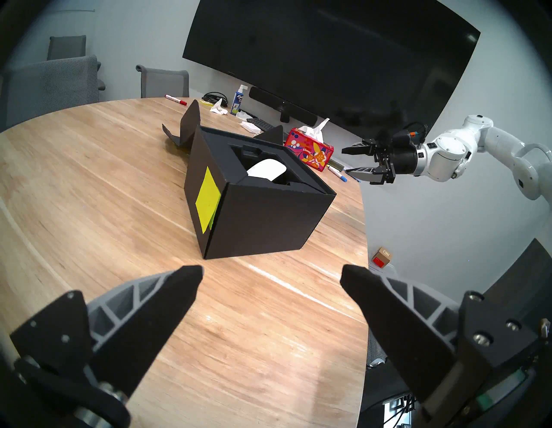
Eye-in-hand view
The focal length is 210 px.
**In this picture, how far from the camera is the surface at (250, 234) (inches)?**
14.1

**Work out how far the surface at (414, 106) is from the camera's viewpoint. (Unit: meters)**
1.051

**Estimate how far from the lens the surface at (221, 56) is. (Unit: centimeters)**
122.1

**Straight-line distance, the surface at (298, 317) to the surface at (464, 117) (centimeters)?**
154.6

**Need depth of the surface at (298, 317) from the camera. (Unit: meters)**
0.331

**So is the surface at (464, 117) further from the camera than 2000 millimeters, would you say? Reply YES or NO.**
NO

